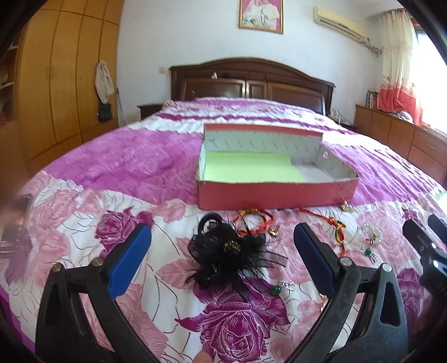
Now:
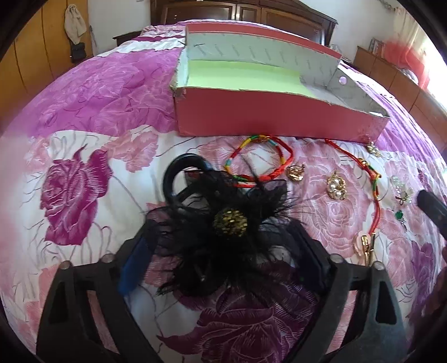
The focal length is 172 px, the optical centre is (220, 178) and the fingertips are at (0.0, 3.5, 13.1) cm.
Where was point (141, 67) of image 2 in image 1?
[170, 153]
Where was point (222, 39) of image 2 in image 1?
[229, 136]
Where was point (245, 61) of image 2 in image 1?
[247, 152]
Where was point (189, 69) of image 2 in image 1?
[206, 159]
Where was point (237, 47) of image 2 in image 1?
[240, 141]
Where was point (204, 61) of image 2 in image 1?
[217, 152]
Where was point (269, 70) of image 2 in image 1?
[265, 157]
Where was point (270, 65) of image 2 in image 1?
[266, 153]
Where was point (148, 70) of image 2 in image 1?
[175, 156]
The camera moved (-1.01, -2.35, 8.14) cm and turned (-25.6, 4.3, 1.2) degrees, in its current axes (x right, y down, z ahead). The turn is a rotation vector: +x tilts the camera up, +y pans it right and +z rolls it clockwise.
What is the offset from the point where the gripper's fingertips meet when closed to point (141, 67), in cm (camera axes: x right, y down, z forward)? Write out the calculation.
Same point in image 1: (170, 153)
Lens distortion: too large to triangulate
Depth ≈ 21.6 cm
Right of the camera ≈ -12.9 cm
Down from the camera ≈ -18.0 cm
From the fingertips = (right, down, depth) − fingertips = (-12.9, -18.0, 21.6) − (0.0, 3.5, 13.1) = (-12.9, -21.5, 8.5) cm
Would closing now pinch that exact spot? no
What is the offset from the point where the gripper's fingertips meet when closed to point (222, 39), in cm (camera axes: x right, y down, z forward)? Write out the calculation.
Same point in image 1: (229, 136)
Lens distortion: too large to triangulate
Depth ≈ 18.9 cm
Right of the camera ≈ 0.3 cm
Down from the camera ≈ -20.1 cm
From the fingertips = (right, down, depth) − fingertips = (0.3, -20.1, 18.9) − (0.0, 3.5, 13.1) = (0.3, -23.6, 5.8) cm
Would closing now pinch that exact spot? no
